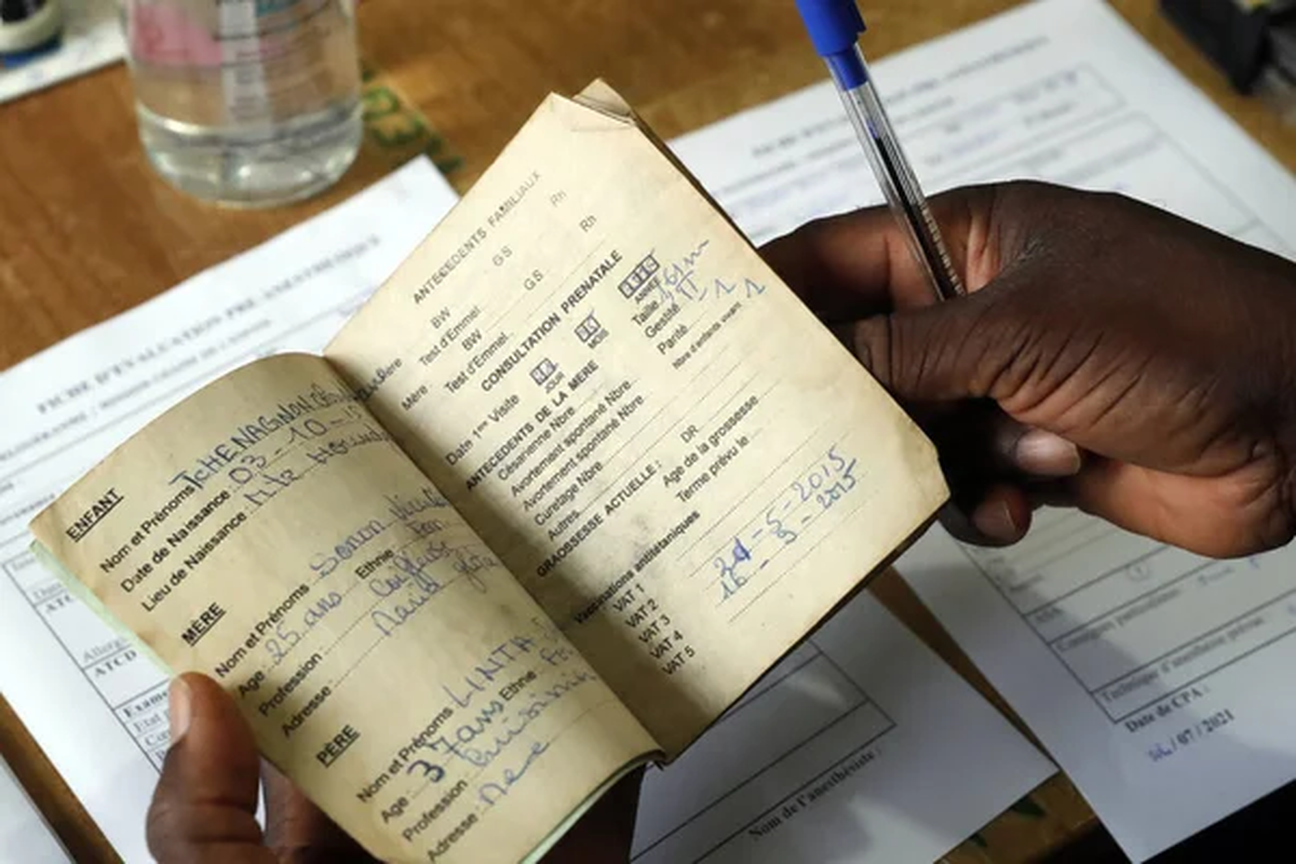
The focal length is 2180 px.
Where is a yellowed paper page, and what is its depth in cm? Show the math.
Pixel: (638, 413)
Edge pixels: (469, 199), (806, 627)
Size in the image = sqrt((806 - 469)**2 + (627 - 199)**2) = 545 px
Physical size ~ 13.5 cm
Distance = focal length * physical size / size in the image = 2180 * 13.5 / 545 = 54.0 cm
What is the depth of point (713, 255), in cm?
53.7
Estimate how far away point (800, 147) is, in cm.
77.9
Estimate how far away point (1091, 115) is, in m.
0.790
